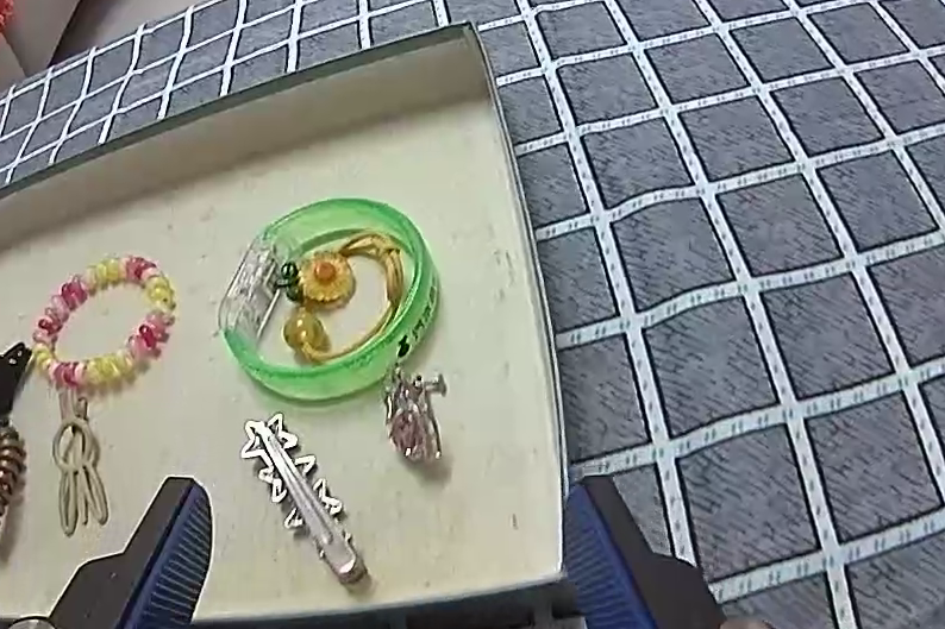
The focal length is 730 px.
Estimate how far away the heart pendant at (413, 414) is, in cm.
22.5
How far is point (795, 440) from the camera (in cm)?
17.5
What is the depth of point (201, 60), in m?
0.395
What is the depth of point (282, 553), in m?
0.208
